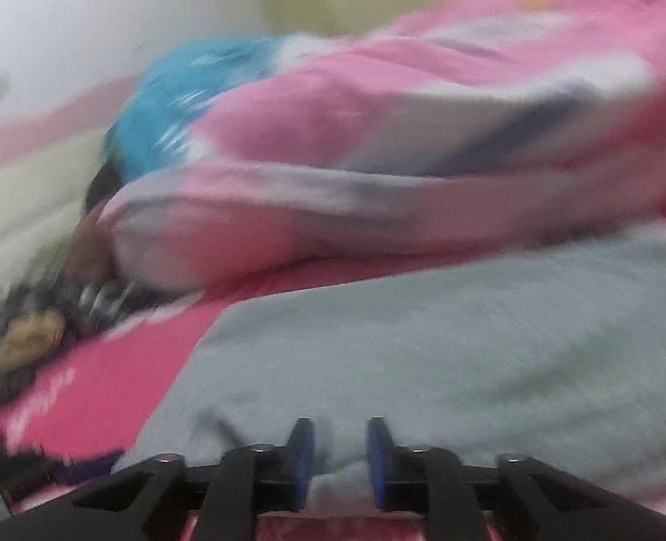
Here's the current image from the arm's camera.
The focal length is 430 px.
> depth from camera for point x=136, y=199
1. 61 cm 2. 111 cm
1. 61 cm
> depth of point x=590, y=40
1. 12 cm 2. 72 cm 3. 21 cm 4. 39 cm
4. 39 cm
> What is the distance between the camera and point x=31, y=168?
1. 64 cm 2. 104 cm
2. 104 cm
